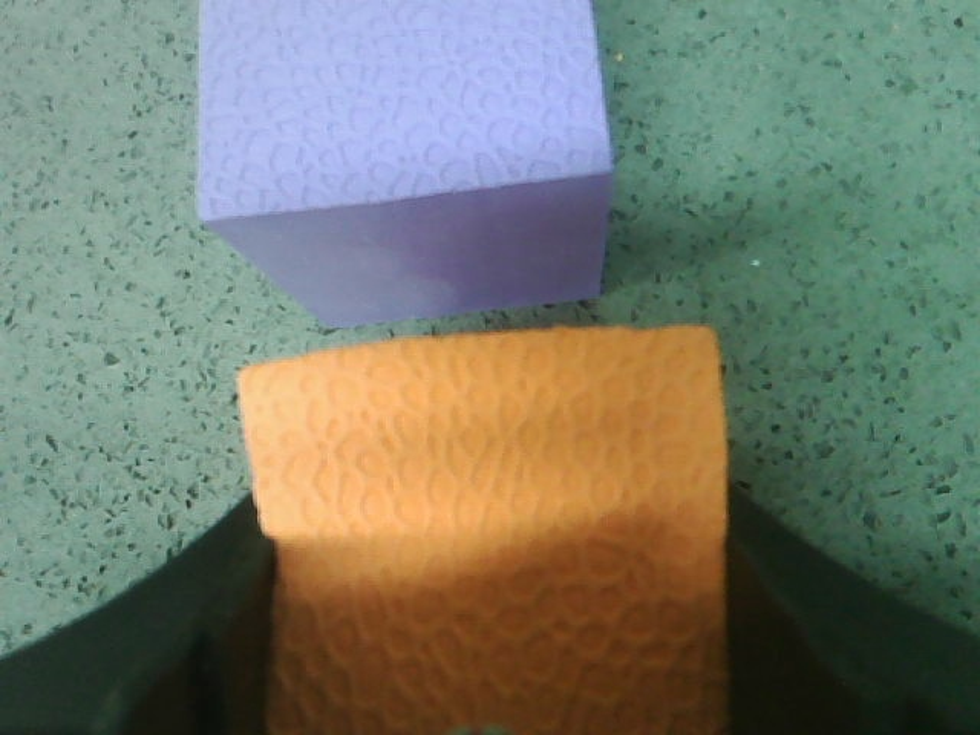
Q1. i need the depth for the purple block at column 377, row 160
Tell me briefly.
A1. Looking through the camera, the purple block at column 377, row 160 is about 10.9 centimeters away.

